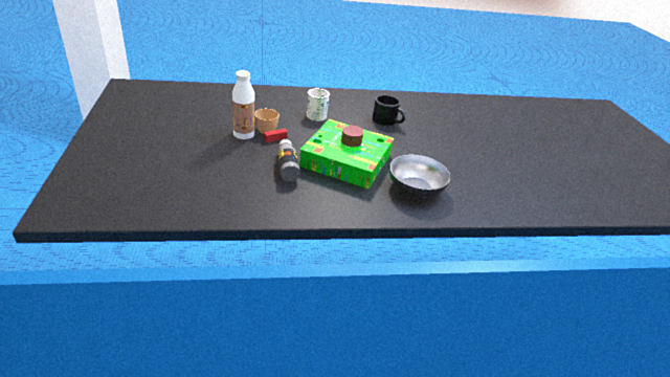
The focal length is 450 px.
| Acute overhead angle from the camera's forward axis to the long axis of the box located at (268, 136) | 55° |
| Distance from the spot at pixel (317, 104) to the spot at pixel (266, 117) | 14.2 centimeters |
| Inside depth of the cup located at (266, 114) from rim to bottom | 4.3 centimeters |
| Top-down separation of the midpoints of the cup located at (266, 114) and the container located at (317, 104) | 16.4 centimeters |
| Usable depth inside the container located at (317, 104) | 6.7 centimeters |
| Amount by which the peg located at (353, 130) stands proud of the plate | 3.0 centimeters |
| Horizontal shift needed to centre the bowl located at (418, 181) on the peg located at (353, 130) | 18.0 centimeters |
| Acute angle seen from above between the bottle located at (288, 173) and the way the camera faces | 15° |
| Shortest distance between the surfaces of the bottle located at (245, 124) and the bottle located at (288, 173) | 9.4 centimeters |
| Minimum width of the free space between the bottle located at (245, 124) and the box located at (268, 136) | 3.1 centimeters |
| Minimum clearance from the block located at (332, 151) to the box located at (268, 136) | 8.1 centimeters |
